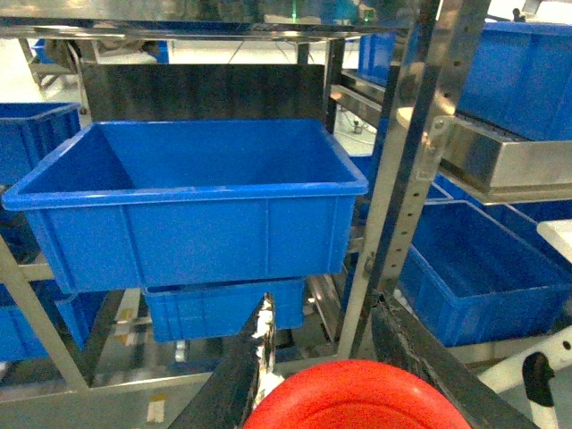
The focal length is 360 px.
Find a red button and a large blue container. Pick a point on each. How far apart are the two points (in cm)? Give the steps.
Red button: at (357, 400), depth ≈ 6.6 cm
Large blue container: at (192, 232), depth ≈ 49.4 cm
Offset in the image plane ≈ 15.1 cm
Depth offset = 49.4 - 6.6 = 42.8 cm
Distance = sqrt(offset in the image plane^2 + depth offset^2) = sqrt(15.1^2 + 42.8^2) = 45.4 cm
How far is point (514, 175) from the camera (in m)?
0.55
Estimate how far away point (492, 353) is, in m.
0.90
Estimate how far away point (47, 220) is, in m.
0.45
